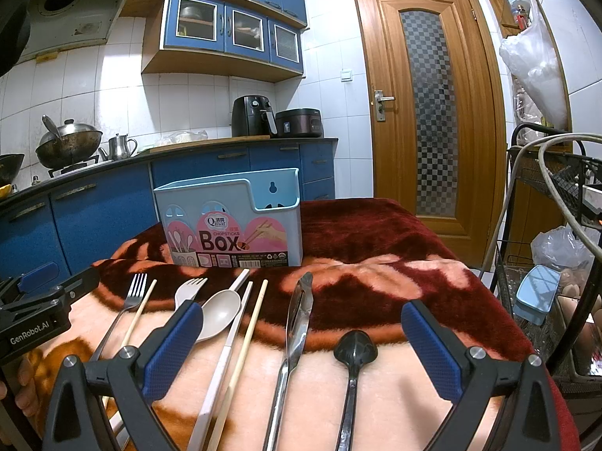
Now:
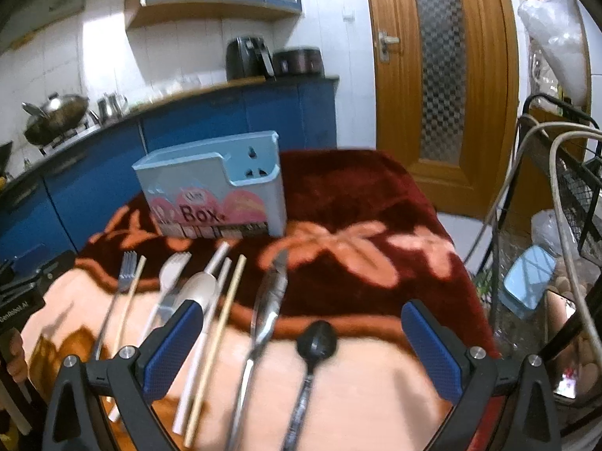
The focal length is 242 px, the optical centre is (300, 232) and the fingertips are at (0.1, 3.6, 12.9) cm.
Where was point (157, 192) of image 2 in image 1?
[176, 216]
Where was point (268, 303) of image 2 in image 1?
[297, 318]
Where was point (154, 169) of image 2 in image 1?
[175, 191]
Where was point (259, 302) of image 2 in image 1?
[289, 317]
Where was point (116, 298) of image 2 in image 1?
[122, 315]
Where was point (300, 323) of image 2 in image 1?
[334, 334]
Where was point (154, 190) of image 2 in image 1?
[173, 213]
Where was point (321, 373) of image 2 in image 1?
[364, 379]
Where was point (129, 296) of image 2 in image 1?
[136, 314]
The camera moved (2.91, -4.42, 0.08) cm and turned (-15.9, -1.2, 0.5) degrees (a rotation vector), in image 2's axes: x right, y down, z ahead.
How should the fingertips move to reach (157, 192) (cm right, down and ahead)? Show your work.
Same point in image 1: (176, 216)
Lens distortion: too large to triangulate
Estimated depth ≈ 26.7 cm
Right of the camera ≈ -18.3 cm
Down from the camera ≈ -5.2 cm
From the fingertips = (right, down, depth) - fingertips = (-18.3, -5.2, 26.7) - (0.1, 3.6, 12.9) = (-18.4, -8.8, 13.8) cm
Would closing now pinch that exact spot? no
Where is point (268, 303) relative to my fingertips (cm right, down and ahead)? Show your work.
Same point in image 1: (297, 318)
Lens distortion: small
Without the rotation = (297, 318) rotated by (15.9, 1.2, -0.5) degrees = (303, 247)
Parallax in y = 247 - 303 = -56 px
Pixels from centre = 247 - 232 = 15 px
Depth = (focal length × move down - pixels from centre × move ahead) / parallax = (242 × (-4.42) - 15 × 0.08) / (-56) = (-1069.64 - 1.2) / (-56) = -1070.84 / (-56) = 19.1 cm
Right of the camera ≈ -2.7 cm
Down from the camera ≈ 5.8 cm
From the fingertips = (right, down, depth) - fingertips = (-2.7, 5.8, 19.1) - (0.1, 3.6, 12.9) = (-2.8, 2.2, 6.2) cm
Would closing now pinch that exact spot? no
